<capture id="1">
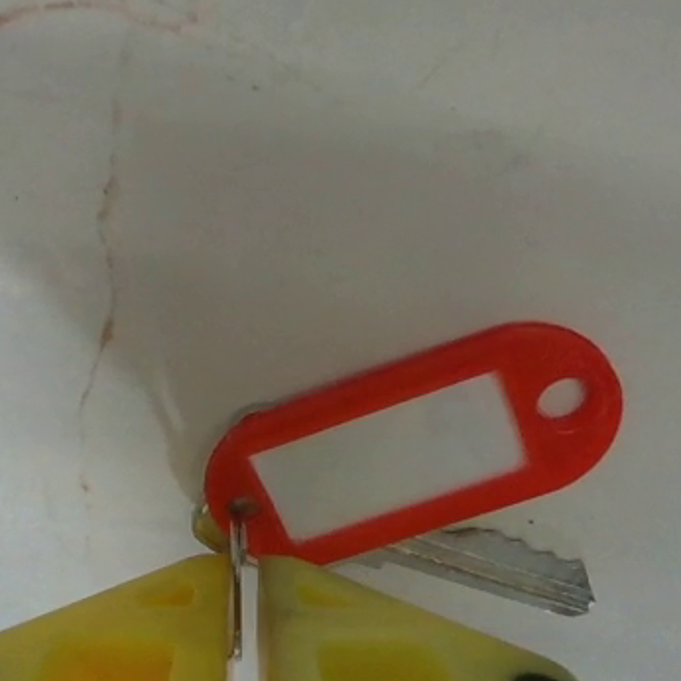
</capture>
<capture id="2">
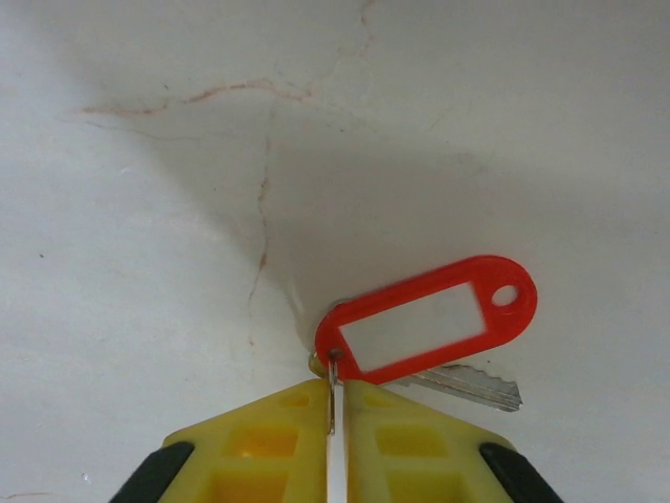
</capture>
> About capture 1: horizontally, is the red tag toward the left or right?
right
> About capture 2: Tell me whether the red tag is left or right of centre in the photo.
right
